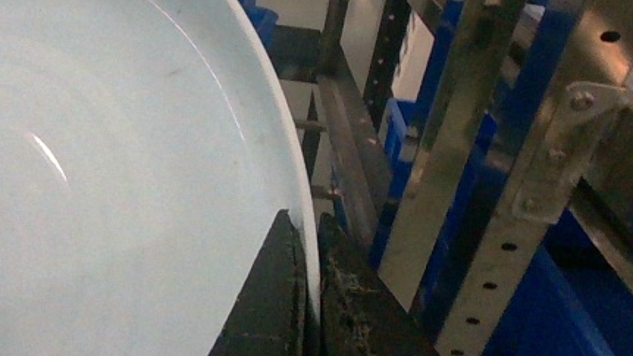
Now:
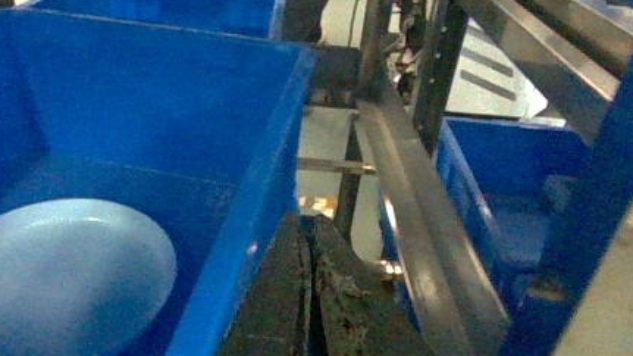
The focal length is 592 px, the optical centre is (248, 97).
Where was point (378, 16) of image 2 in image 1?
[338, 8]
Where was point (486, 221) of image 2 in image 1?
hidden
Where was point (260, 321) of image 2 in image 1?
on the gripper
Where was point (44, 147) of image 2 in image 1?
hidden
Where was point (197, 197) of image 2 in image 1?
hidden
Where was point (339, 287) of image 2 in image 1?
on the gripper
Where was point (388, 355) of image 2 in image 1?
on the gripper
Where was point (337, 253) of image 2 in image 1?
on the gripper
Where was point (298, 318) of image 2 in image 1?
on the gripper
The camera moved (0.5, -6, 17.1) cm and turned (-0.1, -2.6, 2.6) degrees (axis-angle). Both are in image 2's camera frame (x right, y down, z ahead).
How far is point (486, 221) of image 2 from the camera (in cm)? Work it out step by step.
Match in image 1: hidden, so can't triangulate
Estimated depth ≈ 98.9 cm
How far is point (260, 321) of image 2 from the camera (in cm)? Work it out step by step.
Match in image 1: it moves with the camera, so can't triangulate
Estimated depth ≈ 7.3 cm
